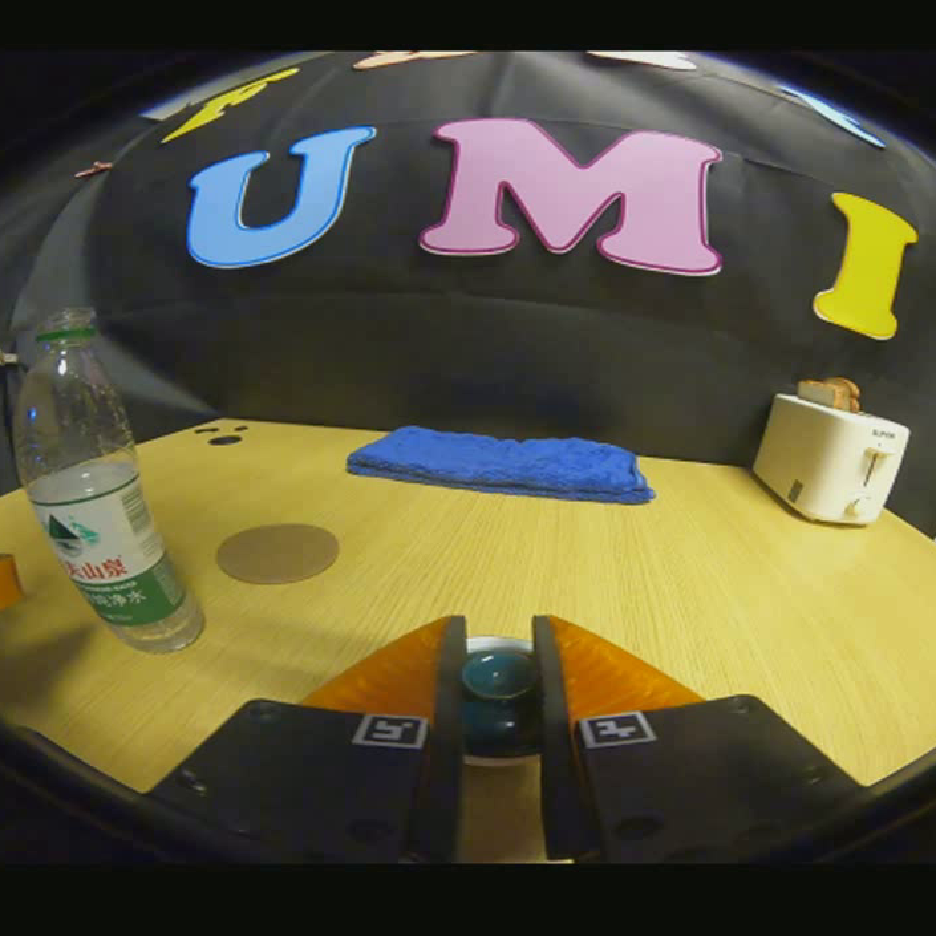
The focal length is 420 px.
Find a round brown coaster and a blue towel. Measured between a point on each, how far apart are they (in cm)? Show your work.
Round brown coaster: at (278, 552), depth ≈ 31.0 cm
Blue towel: at (574, 469), depth ≈ 51.8 cm
Offset in the image plane ≈ 28.6 cm
Depth offset = 51.8 - 31.0 = 20.8 cm
Total distance = sqrt(offset in the image plane^2 + depth offset^2) = sqrt(28.6^2 + 20.8^2) = 35.4 cm
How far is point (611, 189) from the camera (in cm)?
43.5
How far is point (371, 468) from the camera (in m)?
0.512
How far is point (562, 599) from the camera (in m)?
0.288
